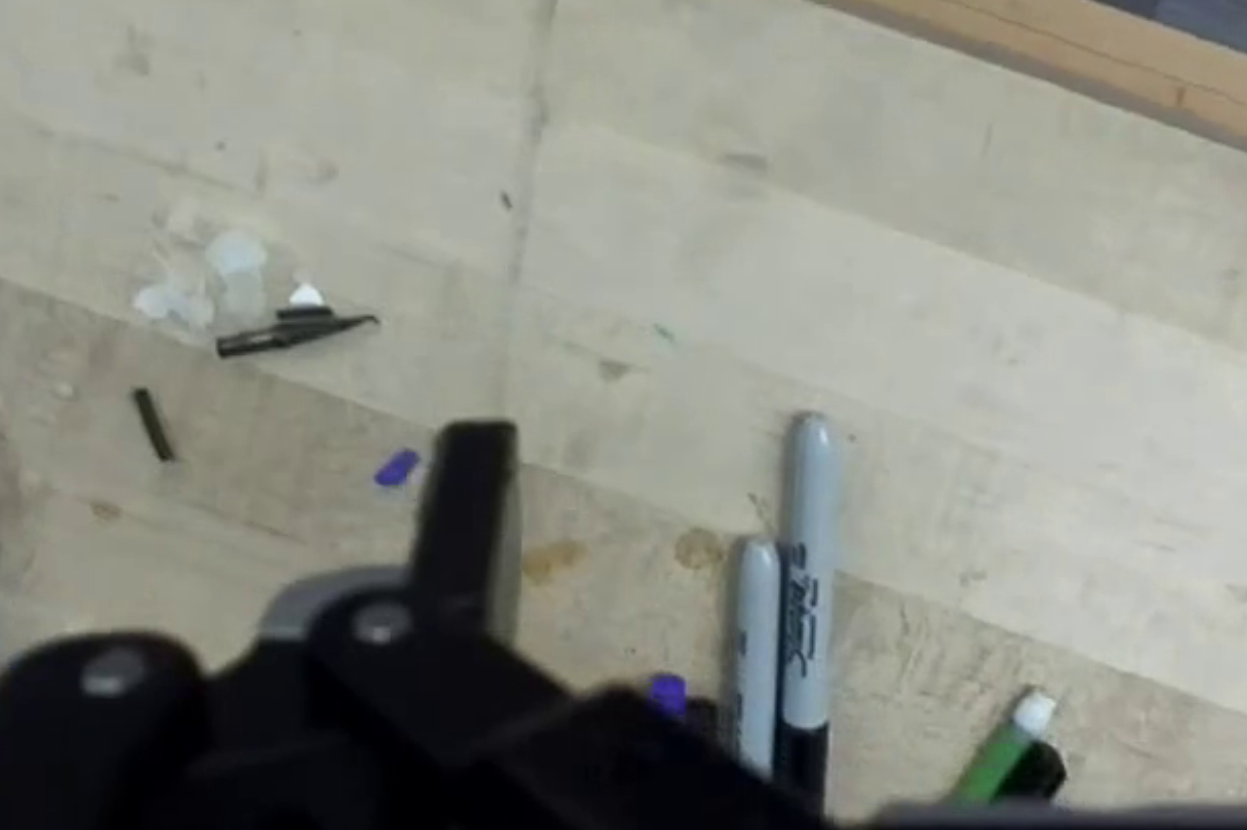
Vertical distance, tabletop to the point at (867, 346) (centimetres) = 0.0
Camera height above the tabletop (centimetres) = 35.8
